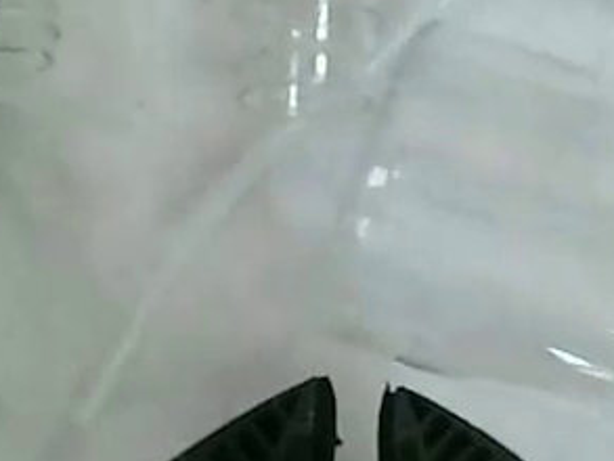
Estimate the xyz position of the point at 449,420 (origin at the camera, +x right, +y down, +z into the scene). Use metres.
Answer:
(0.018, 0.024, 0.118)

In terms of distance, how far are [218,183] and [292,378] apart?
0.030m

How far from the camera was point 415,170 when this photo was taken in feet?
0.446

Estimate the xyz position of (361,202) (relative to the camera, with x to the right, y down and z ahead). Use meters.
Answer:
(0.008, -0.004, 0.136)

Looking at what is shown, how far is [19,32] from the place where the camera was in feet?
0.473

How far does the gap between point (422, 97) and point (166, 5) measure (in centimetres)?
4.0

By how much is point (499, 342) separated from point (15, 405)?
69mm

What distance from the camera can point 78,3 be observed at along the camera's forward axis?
0.472 feet

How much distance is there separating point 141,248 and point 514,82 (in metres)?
0.059

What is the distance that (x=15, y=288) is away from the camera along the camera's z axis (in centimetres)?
14.0

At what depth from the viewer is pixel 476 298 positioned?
133mm

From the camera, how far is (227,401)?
0.136 m

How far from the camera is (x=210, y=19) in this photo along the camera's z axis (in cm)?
14.2

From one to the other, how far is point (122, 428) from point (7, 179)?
0.040 metres

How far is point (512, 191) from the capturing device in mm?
134

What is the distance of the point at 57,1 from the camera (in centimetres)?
14.4

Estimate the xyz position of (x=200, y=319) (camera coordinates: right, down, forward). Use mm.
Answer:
(-15, 13, 137)

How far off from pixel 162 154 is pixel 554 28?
0.197 feet
